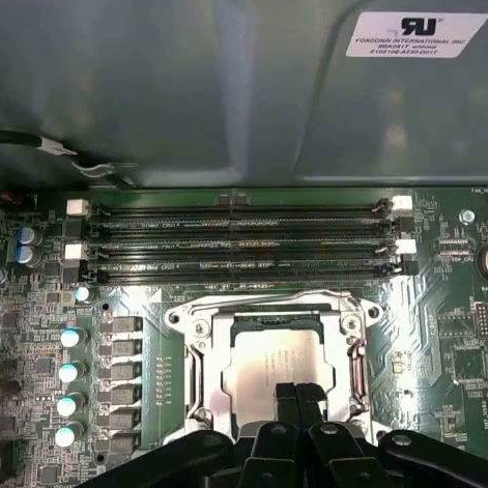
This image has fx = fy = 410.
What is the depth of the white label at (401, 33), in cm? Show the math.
Actual size ≈ 2.9 cm
Edge pixels: (354, 33), (473, 35)
Size in the image = sqrt((473 - 354)^2 + (35 - 33)^2) = 119 px
Distance = focal length * actual size / size in the image = 410 * 2.9 / 119 = 10.0 cm
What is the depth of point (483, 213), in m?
0.209
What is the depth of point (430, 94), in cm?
12.7
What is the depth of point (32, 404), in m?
0.181
